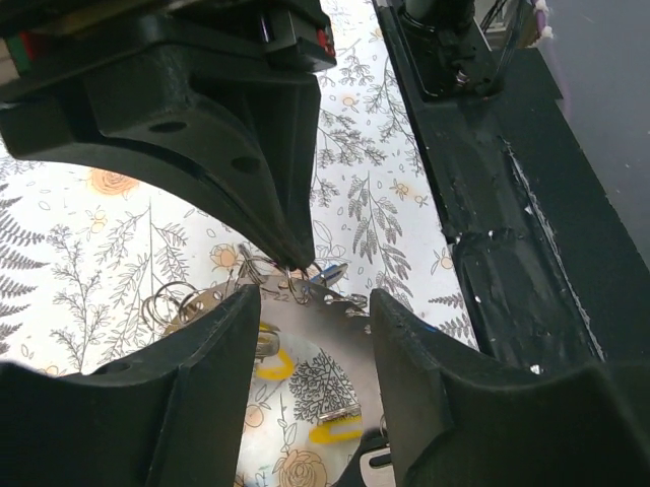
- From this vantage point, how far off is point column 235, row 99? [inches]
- Somewhere near 4 inches.
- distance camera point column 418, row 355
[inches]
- Roughly 3 inches from the viewpoint.
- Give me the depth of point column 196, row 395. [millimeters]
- 75 millimeters, roughly.
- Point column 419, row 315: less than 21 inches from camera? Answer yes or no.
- yes
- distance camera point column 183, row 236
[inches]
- That's 11 inches.
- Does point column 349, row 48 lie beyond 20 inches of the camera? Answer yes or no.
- no
